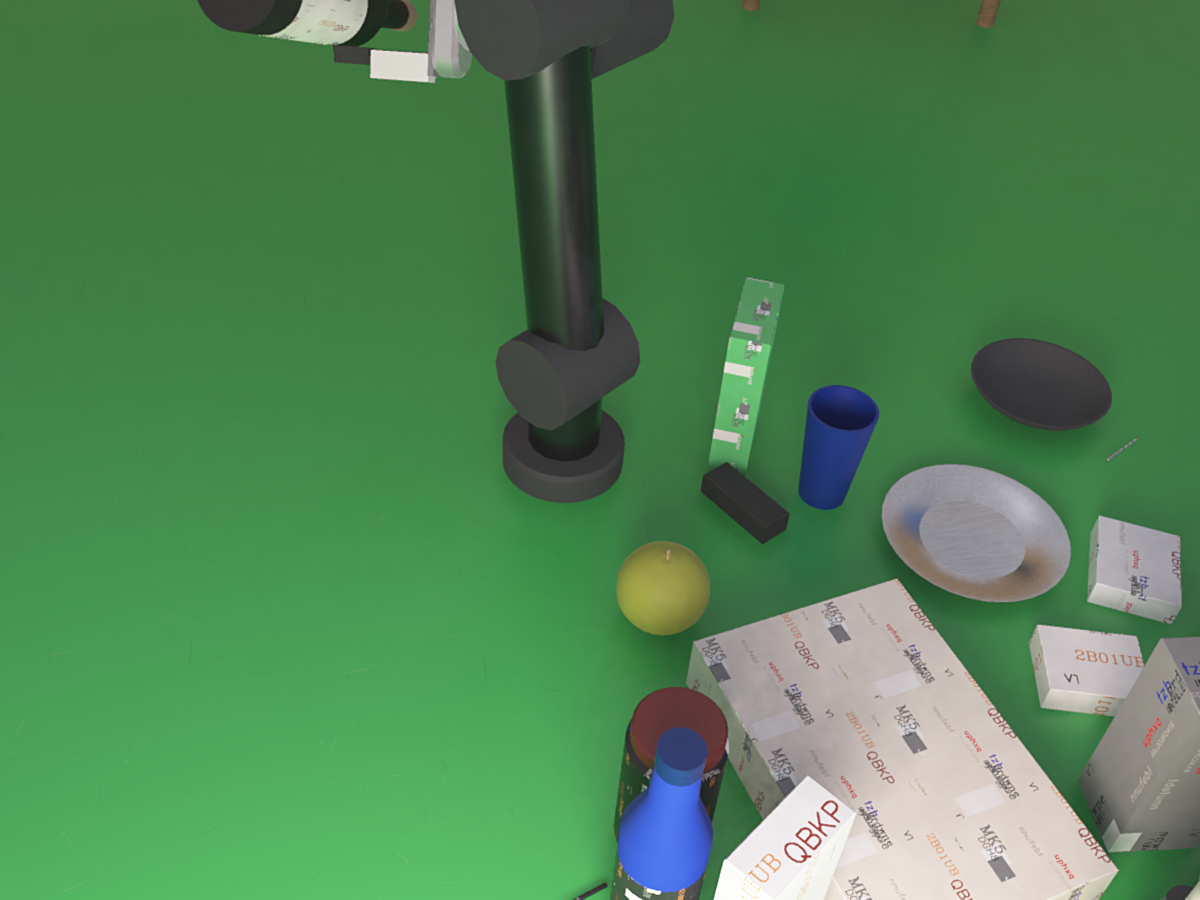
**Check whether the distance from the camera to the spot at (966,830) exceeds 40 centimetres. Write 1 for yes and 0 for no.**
1

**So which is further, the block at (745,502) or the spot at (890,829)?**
block at (745,502)

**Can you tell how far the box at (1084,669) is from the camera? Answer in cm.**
107.1

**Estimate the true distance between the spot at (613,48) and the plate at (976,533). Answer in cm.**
56.3

